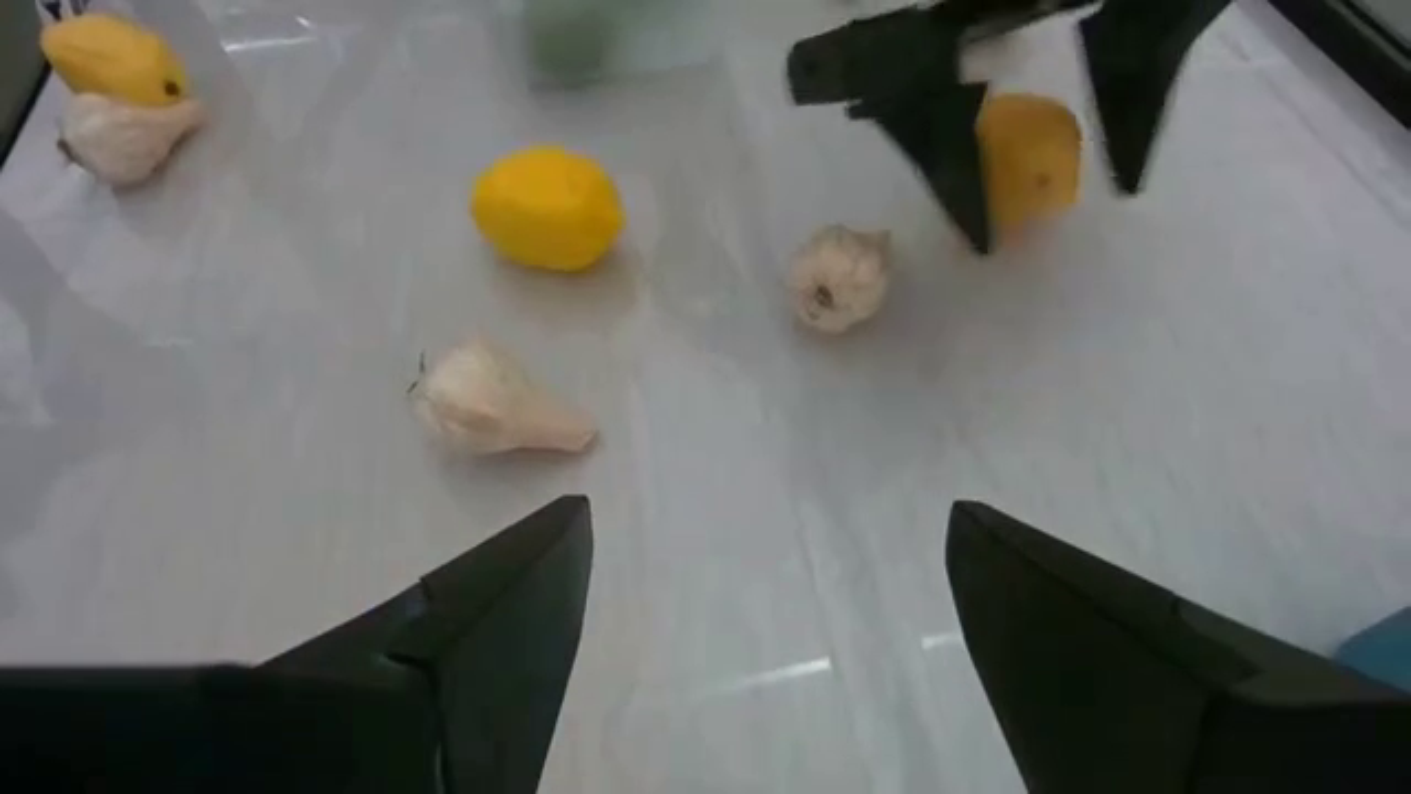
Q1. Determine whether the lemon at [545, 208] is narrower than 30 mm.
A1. no

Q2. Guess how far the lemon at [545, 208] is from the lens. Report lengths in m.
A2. 0.293 m

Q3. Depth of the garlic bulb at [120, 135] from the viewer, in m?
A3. 0.338 m

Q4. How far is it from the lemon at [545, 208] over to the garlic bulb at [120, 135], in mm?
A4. 223 mm

